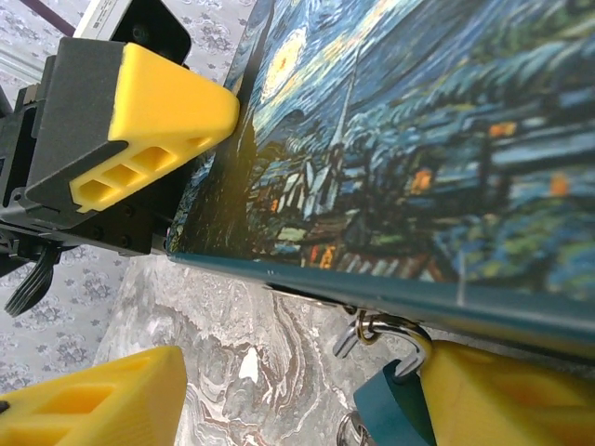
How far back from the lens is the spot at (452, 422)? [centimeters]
Depth: 7.3 centimeters.
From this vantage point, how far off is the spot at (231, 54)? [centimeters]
Approximately 53.5 centimeters.
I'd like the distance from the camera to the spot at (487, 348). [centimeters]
I'd say 10.1 centimeters.
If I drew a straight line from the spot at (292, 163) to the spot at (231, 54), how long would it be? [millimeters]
Around 521 millimeters, point to point.
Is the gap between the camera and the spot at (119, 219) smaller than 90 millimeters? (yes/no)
No.
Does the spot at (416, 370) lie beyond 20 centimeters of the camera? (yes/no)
No.
